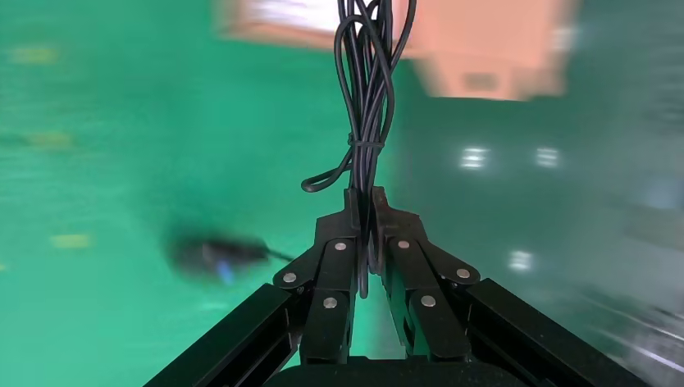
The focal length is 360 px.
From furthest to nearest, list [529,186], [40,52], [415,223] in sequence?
[529,186] → [40,52] → [415,223]

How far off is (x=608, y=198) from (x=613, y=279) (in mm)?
187

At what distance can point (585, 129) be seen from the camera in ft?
1.922

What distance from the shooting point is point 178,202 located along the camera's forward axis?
0.979 ft

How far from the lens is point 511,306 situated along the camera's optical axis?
89mm

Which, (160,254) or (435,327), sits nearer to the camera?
(435,327)

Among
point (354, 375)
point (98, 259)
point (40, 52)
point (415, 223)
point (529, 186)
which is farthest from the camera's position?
point (529, 186)

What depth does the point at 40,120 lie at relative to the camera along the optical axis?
9.46 inches

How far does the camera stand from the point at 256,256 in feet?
1.140

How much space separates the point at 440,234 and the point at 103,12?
41.7cm

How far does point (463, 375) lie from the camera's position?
2.56 inches

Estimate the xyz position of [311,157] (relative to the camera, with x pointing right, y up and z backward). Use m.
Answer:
(-0.030, 0.036, -0.352)

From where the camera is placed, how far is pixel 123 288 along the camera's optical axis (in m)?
0.292

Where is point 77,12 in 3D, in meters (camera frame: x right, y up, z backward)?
(-0.176, 0.120, -0.237)

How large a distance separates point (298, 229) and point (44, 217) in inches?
8.00

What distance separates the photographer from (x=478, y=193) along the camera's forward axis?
49.8 cm

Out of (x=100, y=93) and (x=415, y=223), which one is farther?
(x=100, y=93)

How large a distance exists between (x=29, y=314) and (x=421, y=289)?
0.311 m

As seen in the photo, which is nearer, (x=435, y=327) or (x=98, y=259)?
(x=435, y=327)

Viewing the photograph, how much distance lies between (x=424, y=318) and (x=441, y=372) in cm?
1.8

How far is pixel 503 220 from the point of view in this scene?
54.7 cm

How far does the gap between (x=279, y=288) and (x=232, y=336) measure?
0.019 metres

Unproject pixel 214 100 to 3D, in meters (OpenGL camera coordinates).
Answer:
(-0.105, 0.076, -0.294)
